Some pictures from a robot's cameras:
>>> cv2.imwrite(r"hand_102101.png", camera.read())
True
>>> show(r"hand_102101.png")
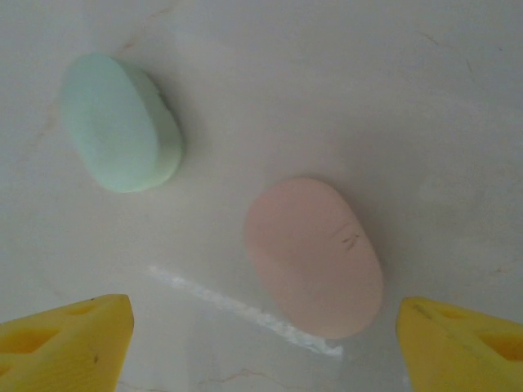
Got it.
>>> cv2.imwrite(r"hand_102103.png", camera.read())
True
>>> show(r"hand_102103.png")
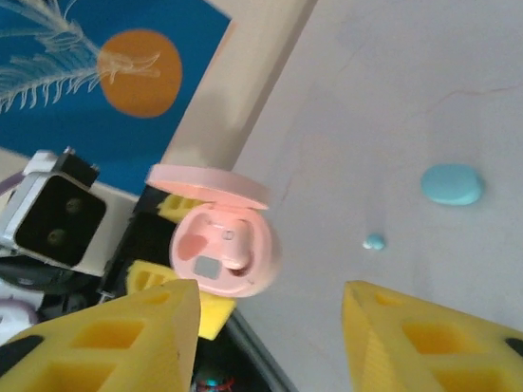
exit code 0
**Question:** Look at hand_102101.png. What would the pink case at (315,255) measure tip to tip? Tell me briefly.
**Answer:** Estimated 6.0 cm.

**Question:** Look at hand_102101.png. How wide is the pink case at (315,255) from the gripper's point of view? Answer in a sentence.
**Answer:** I'd put it at 4.1 cm.

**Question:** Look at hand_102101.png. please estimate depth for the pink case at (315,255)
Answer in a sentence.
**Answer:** Its depth is about 11.1 cm.

